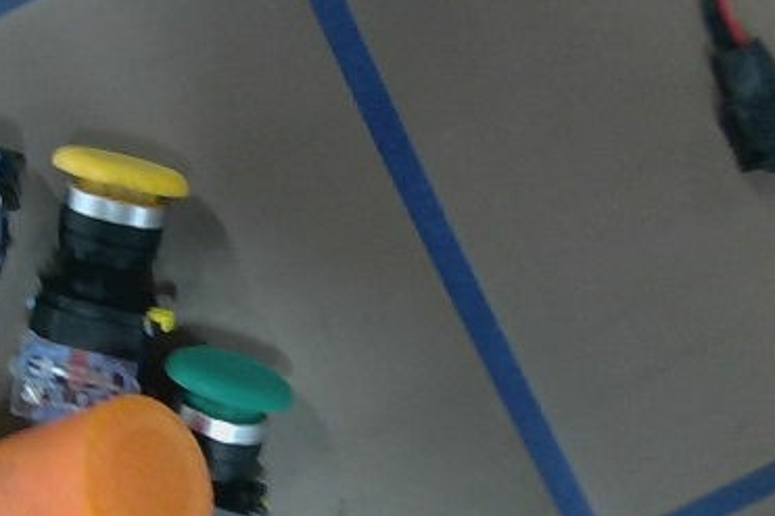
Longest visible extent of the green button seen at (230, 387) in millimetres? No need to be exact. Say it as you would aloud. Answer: thirty-eight millimetres
